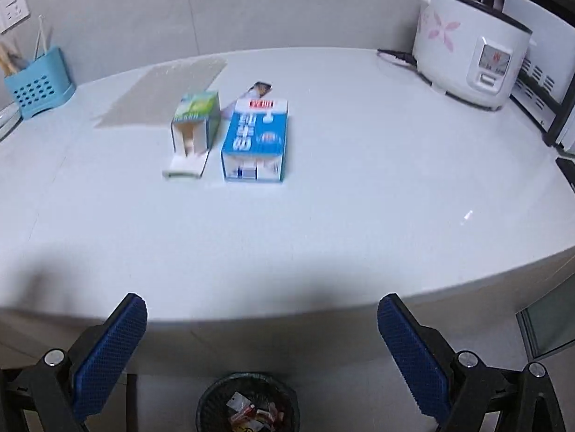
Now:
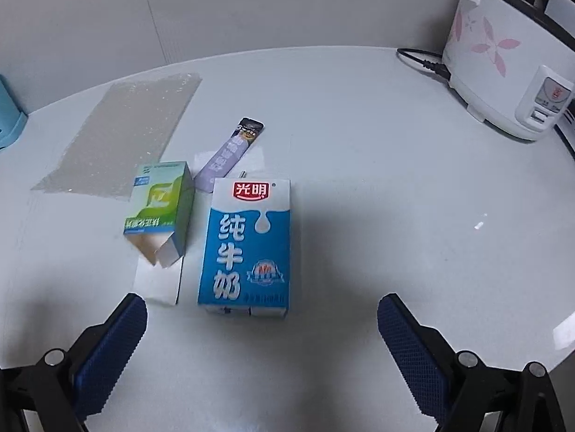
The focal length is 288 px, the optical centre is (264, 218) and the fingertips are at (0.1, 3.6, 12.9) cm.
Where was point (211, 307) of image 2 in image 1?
[229, 162]
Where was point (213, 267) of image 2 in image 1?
[233, 136]
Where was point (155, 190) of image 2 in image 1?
[196, 102]
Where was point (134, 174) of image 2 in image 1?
[180, 98]
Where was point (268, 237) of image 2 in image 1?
[271, 125]
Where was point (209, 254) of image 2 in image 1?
[230, 131]
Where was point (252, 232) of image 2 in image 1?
[261, 122]
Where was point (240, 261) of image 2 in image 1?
[252, 134]
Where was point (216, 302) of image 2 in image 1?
[233, 152]
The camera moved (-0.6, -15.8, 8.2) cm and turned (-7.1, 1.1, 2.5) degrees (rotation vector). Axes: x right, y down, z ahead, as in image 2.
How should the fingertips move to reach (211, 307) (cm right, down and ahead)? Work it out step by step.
In image 1: (229, 162)
Lens distortion: small
Corrected for the turn = (229, 162) rotated by (7.1, -1.1, -2.5) degrees = (219, 125)
Shift in y = 125 - 307 = -182 px
Pixels from centre = 125 - 218 = -93 px
Depth = (focal length * move down - pixels from centre * move ahead) / shift = (288 * (-15.8) - (-93) * 8.2) / (-182) = (-4550.4 - (-762.6)) / (-182) = -3787.8 / (-182) = 20.8 cm
Right of the camera: about -4.1 cm
Down from the camera: about 6.8 cm
Offset = (right, down, depth) - fingertips = (-4.1, 6.8, 20.8) - (0.1, 3.6, 12.9) = (-4.2, 3.2, 7.9) cm
Between the fingers? no
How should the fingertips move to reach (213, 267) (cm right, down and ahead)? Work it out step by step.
In image 1: (233, 136)
Lens distortion: small
Corrected for the turn = (233, 136) rotated by (7.1, -1.1, -2.5) degrees = (221, 97)
Shift in y = 97 - 267 = -170 px
Pixels from centre = 97 - 218 = -121 px
Depth = (focal length * move down - pixels from centre * move ahead) / shift = (288 * (-15.8) - (-121) * 8.2) / (-170) = (-4550.4 - (-992.2)) / (-170) = -3558.2 / (-170) = 20.9 cm
Right of the camera = (x - centre x) * depth / focal length = (213 - 264) * 20.9 / 288 = -3.7 cm
Down from the camera = (y - centre y) * depth / focal length = (267 - 218) * 20.9 / 288 = 3.6 cm
Offset = (right, down, depth) - fingertips = (-3.7, 3.6, 20.9) - (0.1, 3.6, 12.9) = (-3.8, 0.0, 8.0) cm
Between the fingers? no
